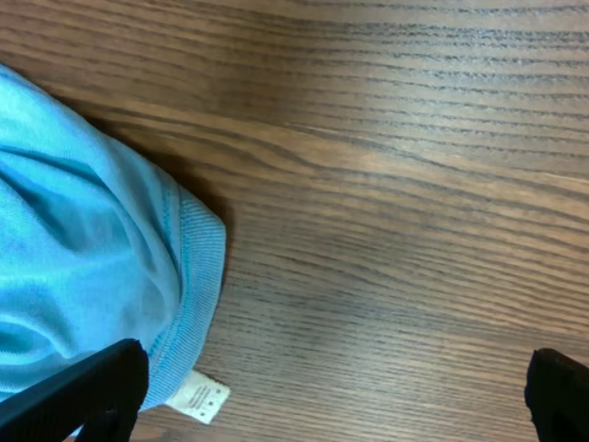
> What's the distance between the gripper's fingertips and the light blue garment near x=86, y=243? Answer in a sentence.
The gap between the jaw tips and the light blue garment is about 0.128 m.
